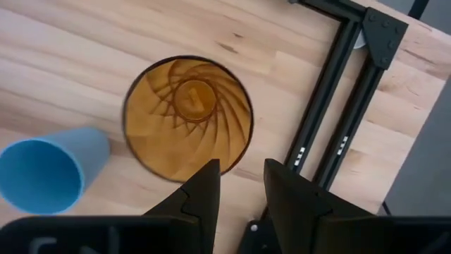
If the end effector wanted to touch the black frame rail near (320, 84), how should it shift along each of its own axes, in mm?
right by 123, then up by 3, then forward by 218
